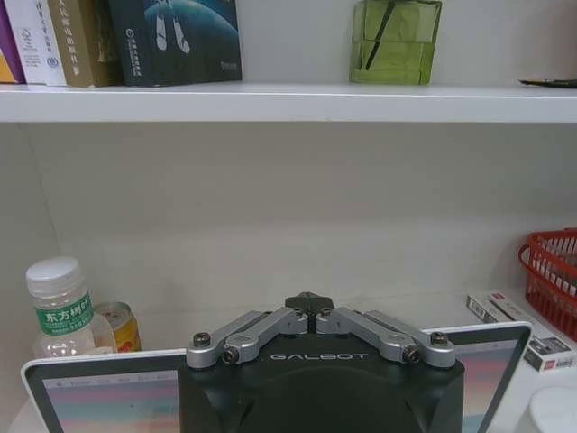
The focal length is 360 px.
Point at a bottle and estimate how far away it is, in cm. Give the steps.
Position in the image: (393, 31)
Edges: (353, 39), (434, 44)
Size in pixels = sqrt((434 - 353)^2 + (44 - 39)^2) = 81 px
Physical size ≈ 9.9 cm
Depth = focal length * physical size / size in pixels = 360 * 9.9 / 81 = 44.0 cm
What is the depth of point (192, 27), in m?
0.31
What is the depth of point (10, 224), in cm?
39.4
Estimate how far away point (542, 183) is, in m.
0.57
